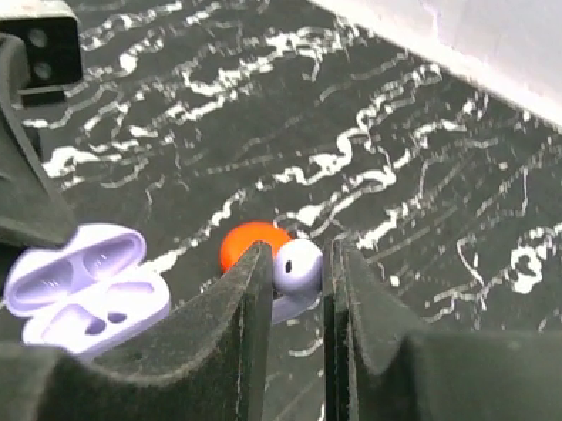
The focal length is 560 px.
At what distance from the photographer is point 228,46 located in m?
0.560

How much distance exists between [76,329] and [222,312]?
0.114 metres

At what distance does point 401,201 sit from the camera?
42.5 centimetres

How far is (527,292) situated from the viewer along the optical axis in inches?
14.65

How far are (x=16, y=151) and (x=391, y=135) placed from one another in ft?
1.083

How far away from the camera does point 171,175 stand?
1.410 feet

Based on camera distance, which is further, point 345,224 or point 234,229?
point 345,224

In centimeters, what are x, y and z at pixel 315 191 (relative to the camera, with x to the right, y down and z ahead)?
(2.7, -1.5, 42.7)

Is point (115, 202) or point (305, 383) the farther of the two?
point (115, 202)

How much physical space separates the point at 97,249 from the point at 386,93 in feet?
1.264

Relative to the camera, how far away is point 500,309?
0.361 m

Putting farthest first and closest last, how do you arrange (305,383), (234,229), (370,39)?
(370,39) → (234,229) → (305,383)

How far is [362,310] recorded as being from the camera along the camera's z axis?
93mm

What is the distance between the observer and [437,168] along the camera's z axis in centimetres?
45.3

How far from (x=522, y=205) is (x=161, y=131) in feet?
0.974

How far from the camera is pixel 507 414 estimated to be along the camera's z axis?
0.032 metres

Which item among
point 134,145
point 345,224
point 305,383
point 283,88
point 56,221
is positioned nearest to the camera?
point 56,221

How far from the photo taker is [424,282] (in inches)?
14.70

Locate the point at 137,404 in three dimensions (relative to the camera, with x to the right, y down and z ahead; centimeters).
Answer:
(-1.2, 1.7, 5.0)

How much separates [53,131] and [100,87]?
66 mm

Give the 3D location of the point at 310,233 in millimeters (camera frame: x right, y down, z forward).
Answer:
(22, 16, 397)

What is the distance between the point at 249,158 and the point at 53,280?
0.267 m

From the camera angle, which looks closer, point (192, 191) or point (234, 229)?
point (234, 229)
